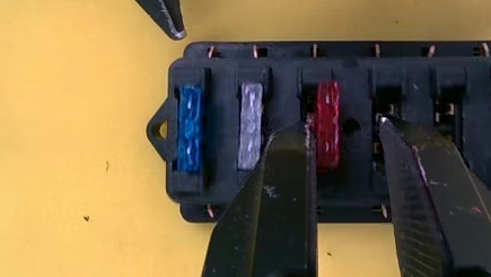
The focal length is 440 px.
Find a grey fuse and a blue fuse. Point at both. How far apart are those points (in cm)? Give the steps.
Grey fuse: at (252, 124), depth ≈ 11.0 cm
Blue fuse: at (190, 127), depth ≈ 11.0 cm
Difference in the image plane ≈ 1.6 cm
Depth difference = 11.0 − 11.0 = 0.0 cm
Straight-line distance = √(difference in the image plane² + depth difference²) = √(1.6² + 0.0²) = 1.6 cm
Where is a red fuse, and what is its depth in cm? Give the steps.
Pixel: (327, 124)
Opposite edges: (327, 80), (327, 170)
Span in pixels = 170 − 80 = 90 px
True span ≈ 2.2 cm
Distance from the camera = focal length × true span / span in pixels = 440 × 2.2 / 90 = 10.8 cm
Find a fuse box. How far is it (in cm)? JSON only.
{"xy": [349, 131], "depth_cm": 11.3}
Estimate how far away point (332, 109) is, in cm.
11.0
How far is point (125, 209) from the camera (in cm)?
12.8
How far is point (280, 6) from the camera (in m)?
0.137
